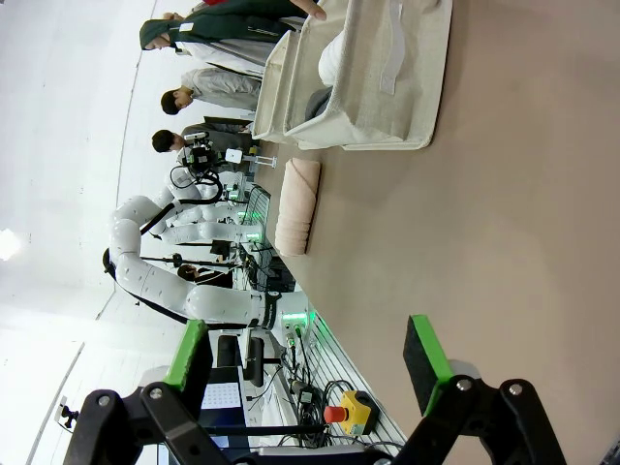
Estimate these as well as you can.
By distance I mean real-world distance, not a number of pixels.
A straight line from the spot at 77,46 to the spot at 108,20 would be 0.61 m long.
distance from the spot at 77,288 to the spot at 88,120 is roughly 2.41 m
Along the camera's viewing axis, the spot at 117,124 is 4.25 m out.
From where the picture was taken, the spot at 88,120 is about 4.03 m away.
